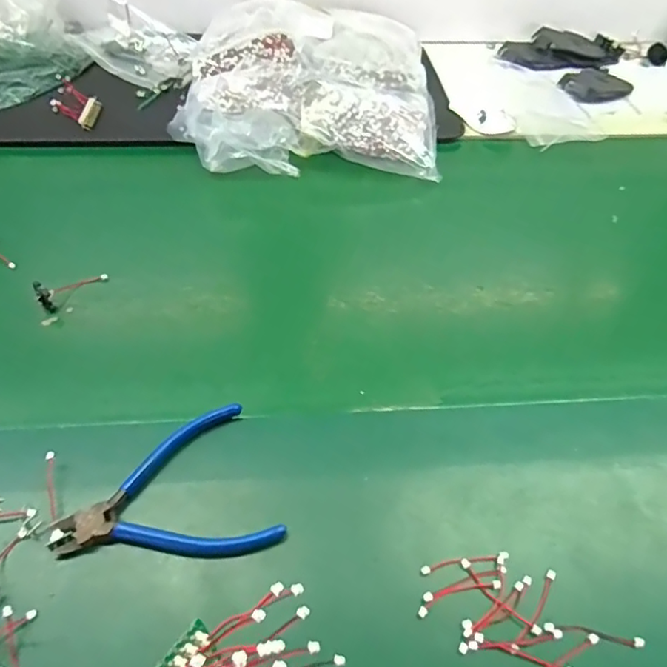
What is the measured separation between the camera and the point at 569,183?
0.658 m

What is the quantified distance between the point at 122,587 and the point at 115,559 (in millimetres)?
18

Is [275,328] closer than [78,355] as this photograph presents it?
No

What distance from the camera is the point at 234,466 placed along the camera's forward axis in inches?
14.79

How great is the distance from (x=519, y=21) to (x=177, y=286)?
72.3 centimetres

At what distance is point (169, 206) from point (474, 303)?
406 mm

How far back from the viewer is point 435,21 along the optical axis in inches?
34.71

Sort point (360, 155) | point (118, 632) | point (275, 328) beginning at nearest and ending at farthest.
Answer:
point (118, 632), point (360, 155), point (275, 328)

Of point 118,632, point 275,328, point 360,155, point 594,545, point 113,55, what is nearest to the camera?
point 118,632

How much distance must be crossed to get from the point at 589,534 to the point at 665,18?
921mm

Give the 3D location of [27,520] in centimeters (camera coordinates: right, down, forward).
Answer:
(-20.0, 12.3, 33.9)

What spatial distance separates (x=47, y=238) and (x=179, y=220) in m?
0.145

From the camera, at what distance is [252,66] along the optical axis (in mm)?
658

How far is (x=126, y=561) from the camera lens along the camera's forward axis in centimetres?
33.1

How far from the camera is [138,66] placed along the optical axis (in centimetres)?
76.1

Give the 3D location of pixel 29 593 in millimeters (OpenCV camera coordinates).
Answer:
(-186, 159, 315)

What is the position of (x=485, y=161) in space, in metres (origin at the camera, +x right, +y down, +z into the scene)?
(0.191, -0.217, 0.679)

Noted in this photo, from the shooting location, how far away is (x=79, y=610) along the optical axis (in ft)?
1.030

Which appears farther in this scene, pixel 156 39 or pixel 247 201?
pixel 156 39

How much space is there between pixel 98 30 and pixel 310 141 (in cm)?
45.2

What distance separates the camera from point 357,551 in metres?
0.343

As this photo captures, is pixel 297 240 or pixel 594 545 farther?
pixel 297 240

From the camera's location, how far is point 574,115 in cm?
70.2
